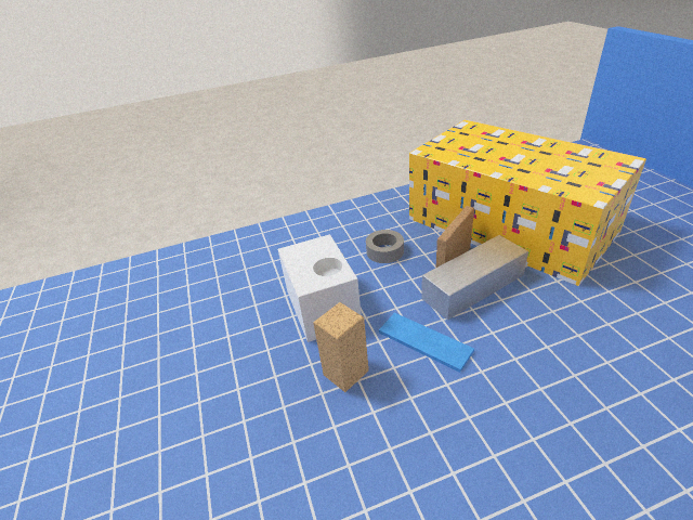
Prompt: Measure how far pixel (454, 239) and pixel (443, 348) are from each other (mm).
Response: 134

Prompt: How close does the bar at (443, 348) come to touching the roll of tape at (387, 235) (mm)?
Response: 95

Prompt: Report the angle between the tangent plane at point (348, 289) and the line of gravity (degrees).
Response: 0

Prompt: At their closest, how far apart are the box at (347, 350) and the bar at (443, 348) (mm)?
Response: 45

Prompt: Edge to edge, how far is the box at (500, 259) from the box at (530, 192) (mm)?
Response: 9

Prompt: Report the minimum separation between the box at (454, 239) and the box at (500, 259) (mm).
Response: 5

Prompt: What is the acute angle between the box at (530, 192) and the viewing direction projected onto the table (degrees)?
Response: 42

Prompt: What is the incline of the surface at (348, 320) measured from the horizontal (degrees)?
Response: 1

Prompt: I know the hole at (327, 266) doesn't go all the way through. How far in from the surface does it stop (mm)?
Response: 15

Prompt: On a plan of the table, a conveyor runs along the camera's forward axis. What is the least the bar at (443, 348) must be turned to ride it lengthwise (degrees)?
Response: 49

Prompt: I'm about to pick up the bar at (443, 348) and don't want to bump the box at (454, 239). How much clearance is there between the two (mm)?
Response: 76

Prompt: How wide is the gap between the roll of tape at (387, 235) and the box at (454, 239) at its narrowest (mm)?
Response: 59

